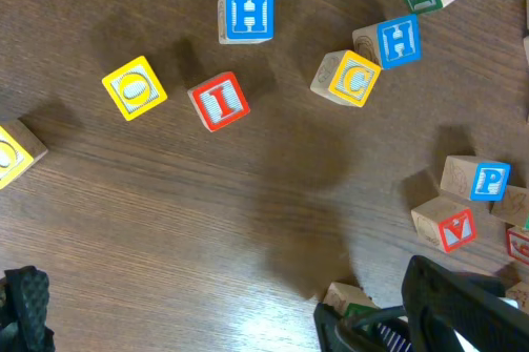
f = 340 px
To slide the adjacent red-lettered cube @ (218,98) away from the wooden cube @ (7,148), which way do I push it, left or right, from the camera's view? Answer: right
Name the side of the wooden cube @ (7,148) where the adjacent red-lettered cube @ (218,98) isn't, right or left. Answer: left
